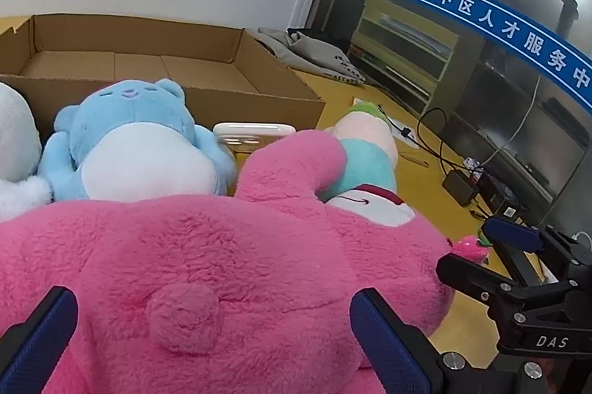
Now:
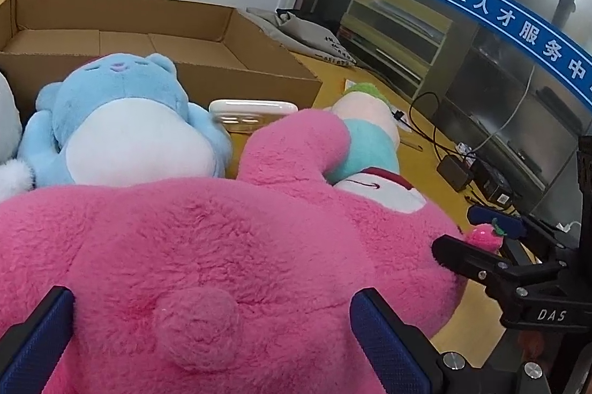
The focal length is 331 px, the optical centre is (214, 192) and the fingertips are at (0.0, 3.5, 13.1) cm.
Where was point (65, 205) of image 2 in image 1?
[79, 216]
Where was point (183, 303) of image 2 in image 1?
[171, 295]
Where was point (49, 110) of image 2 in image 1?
[66, 131]
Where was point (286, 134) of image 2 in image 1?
[280, 155]
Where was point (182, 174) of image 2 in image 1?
[185, 191]
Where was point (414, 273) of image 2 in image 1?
[395, 281]
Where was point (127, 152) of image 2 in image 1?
[136, 172]
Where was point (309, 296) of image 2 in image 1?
[286, 297]
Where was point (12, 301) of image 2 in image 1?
[31, 297]
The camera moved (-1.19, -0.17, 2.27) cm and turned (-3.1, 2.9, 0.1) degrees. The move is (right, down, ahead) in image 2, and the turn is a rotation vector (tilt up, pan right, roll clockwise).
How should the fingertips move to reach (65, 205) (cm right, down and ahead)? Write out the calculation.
In image 1: (79, 216)
Lens distortion: small
With the camera's turn undone = (79, 216) rotated by (3.1, -2.9, -0.1) degrees = (59, 199)
Disparity in x = 59 − 65 = -6 px, too small to triangulate
Estimated depth ≈ 13.1 cm
Right of the camera ≈ -6.4 cm
Down from the camera ≈ 0.6 cm
Offset = (right, down, depth) − fingertips = (-6.4, 0.6, 13.1) − (0.0, 3.5, 13.1) = (-6.4, -2.9, 0.0) cm
If I closed now, would that point be between the fingertips? no
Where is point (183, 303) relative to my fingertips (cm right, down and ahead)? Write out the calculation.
In image 1: (171, 295)
Lens distortion: small
With the camera's turn undone = (171, 295) rotated by (3.1, -2.9, -0.1) degrees = (155, 276)
Disparity in x = 155 − 183 = -28 px
Pixels from centre = 155 − 214 = -59 px
Depth = (focal length × move right − pixels from centre × move ahead) / disparity = (331 × (-1.19) − (-59) × 2.27) / (-28) = (-393.89 − (-133.93)) / (-28) = -259.96 / (-28) = 9.3 cm
Right of the camera ≈ -0.9 cm
Down from the camera ≈ 3.3 cm
Offset = (right, down, depth) − fingertips = (-0.9, 3.3, 9.3) − (0.0, 3.5, 13.1) = (-0.9, -0.2, -3.8) cm
If I closed now, would that point be between the fingertips? maybe
